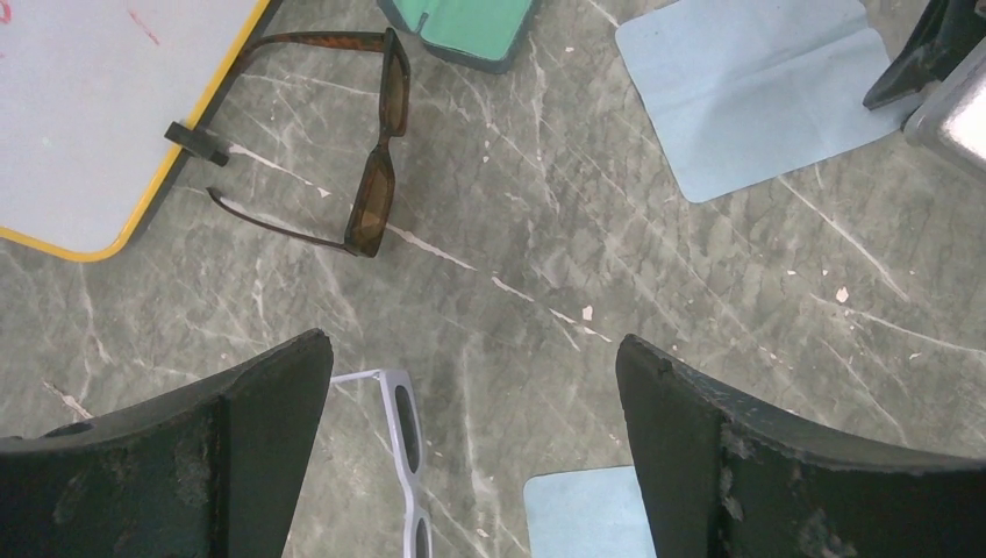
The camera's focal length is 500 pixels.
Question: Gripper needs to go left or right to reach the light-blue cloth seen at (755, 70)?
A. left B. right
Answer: B. right

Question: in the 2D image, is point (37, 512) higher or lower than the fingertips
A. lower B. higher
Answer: A. lower

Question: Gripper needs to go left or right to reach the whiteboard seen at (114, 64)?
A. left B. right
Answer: A. left

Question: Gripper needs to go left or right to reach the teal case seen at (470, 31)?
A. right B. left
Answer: B. left

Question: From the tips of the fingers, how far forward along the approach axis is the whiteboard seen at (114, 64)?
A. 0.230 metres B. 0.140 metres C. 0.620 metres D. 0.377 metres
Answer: A. 0.230 metres

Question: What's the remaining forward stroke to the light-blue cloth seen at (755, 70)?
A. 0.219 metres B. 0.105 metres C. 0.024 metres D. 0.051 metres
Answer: A. 0.219 metres

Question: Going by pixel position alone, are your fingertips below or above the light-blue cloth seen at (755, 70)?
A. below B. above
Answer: A. below

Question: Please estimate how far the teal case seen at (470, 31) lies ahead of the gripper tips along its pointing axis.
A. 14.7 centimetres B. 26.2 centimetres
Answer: B. 26.2 centimetres

